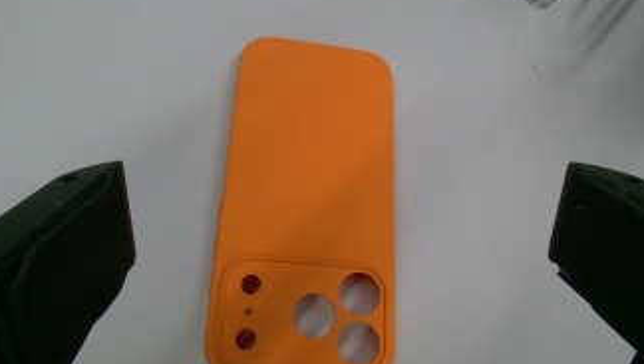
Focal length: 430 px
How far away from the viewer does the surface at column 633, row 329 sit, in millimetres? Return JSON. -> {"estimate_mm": 72}
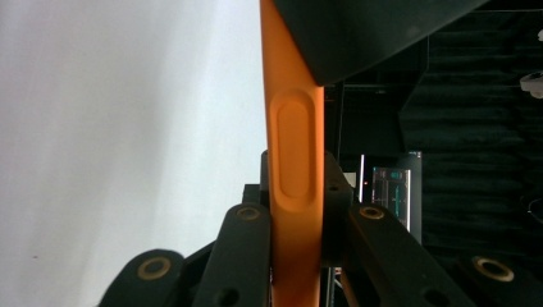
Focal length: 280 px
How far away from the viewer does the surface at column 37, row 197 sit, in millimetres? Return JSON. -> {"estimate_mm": 121}
